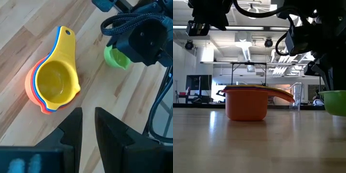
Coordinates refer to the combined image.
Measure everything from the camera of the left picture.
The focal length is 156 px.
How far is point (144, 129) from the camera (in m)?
0.446
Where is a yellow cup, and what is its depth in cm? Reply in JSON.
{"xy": [57, 82], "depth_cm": 28.2}
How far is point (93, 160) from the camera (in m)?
0.347
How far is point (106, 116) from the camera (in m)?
0.089
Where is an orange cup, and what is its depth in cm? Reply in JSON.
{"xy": [31, 89], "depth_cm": 23.1}
